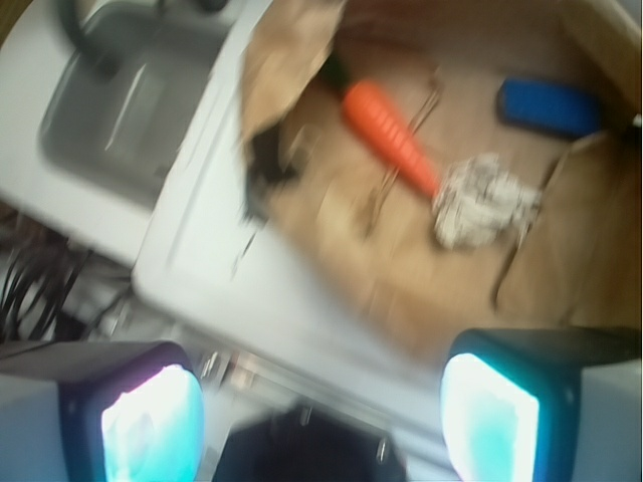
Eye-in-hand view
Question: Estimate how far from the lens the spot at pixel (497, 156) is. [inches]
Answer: 9.5

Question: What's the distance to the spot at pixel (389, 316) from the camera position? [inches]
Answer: 4.7

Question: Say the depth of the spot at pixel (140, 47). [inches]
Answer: 14.1

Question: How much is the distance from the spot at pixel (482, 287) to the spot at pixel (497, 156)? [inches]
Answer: 3.9

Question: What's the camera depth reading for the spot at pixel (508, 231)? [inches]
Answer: 9.3

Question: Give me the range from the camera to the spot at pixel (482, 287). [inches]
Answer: 9.4

